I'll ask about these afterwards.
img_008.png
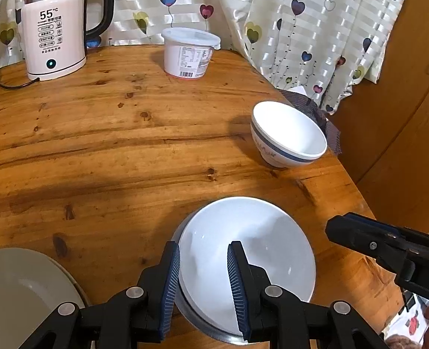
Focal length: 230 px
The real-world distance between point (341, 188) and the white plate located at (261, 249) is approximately 9.6in.
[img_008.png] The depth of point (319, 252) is 9.8in.
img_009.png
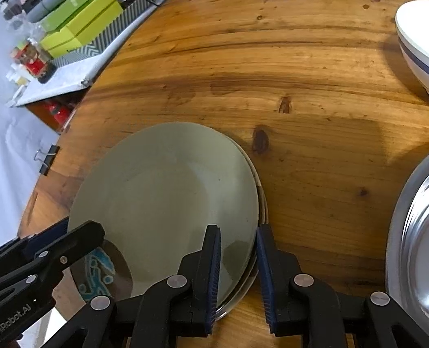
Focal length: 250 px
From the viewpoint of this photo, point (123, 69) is 13.9in away.
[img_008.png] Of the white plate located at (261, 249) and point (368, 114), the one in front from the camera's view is the white plate located at (261, 249).
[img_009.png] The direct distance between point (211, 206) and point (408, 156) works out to 5.5in.
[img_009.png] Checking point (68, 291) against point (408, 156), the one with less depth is point (408, 156).
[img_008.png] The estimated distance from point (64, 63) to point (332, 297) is 23.4in.
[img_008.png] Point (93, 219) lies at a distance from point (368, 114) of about 42.3in.
